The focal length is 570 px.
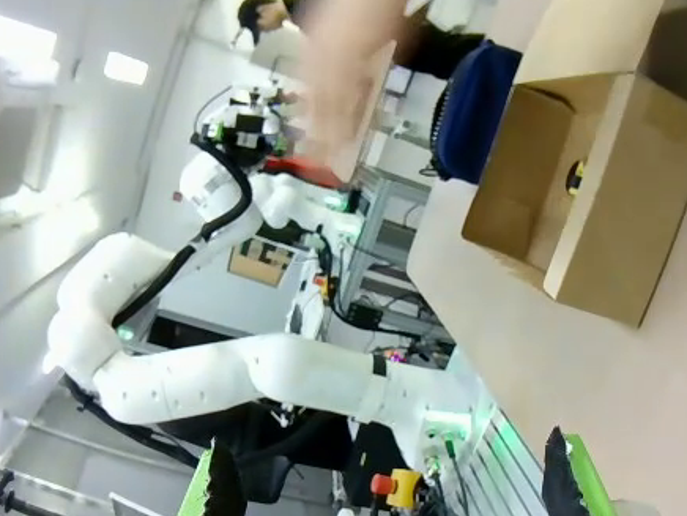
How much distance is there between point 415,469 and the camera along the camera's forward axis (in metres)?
0.967

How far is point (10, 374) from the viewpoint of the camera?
337.6cm

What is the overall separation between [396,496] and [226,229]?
1.998 ft

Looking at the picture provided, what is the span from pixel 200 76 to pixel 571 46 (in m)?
5.772

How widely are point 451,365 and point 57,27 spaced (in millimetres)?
2958

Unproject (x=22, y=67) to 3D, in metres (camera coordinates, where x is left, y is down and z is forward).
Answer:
(1.694, -1.007, 2.580)

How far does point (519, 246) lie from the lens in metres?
0.646

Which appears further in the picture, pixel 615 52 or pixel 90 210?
pixel 90 210

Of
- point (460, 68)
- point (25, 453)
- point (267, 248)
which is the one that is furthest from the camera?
point (25, 453)

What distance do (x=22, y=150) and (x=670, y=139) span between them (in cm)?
331.9

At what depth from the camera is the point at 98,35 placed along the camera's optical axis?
341.2 centimetres

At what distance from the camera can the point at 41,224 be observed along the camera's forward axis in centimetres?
346.4

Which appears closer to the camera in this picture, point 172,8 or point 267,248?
point 267,248

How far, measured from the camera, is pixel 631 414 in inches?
15.58

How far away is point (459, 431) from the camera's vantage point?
0.918 meters

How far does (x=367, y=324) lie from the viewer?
101.58 inches

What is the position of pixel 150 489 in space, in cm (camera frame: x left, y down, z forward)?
(137.0, 159.7, 363.3)

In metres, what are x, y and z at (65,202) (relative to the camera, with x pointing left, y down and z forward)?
(2.008, -0.408, 3.800)

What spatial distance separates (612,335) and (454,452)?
51.1cm

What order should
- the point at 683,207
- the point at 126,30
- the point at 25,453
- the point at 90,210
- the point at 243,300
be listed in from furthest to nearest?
the point at 243,300
the point at 90,210
the point at 126,30
the point at 25,453
the point at 683,207

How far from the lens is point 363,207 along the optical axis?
252.1cm

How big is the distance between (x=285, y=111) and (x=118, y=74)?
368.9cm

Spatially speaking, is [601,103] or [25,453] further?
[25,453]
